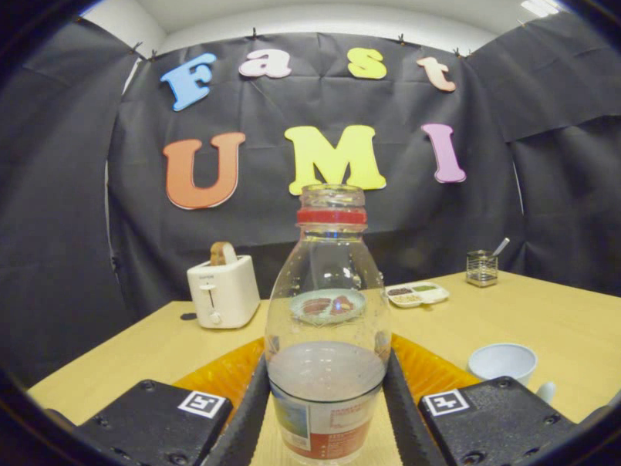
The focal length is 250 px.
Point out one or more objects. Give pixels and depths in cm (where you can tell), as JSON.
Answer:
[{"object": "orange mat", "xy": [221, 373], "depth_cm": 9.5}, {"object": "square glass holder", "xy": [482, 268]}, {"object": "cup", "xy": [503, 360], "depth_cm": 16.1}, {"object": "white toaster", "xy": [224, 292], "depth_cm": 49.5}, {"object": "round plate", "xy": [327, 306], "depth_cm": 9.3}, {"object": "red ring", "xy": [332, 216]}]

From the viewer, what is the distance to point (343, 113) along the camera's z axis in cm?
86.6

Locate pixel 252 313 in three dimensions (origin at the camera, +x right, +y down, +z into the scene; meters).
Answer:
(-0.144, 0.224, 0.579)

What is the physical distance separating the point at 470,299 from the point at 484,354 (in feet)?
1.348

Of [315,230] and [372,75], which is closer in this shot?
[315,230]

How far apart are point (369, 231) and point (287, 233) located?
0.274m

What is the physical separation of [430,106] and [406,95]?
0.391 feet

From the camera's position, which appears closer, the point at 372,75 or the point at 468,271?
the point at 468,271

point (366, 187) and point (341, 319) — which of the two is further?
point (366, 187)

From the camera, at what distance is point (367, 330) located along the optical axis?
9.3cm

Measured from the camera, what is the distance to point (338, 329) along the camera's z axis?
3.60 inches

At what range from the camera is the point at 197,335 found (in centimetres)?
46.3

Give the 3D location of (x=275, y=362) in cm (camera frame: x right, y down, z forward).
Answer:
(-1.7, 6.5, 9.7)

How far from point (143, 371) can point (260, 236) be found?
1.883ft

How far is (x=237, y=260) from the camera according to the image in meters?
0.638

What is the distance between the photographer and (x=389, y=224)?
2.754 feet

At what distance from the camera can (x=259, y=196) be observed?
803 millimetres

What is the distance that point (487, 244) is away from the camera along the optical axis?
89.1 cm
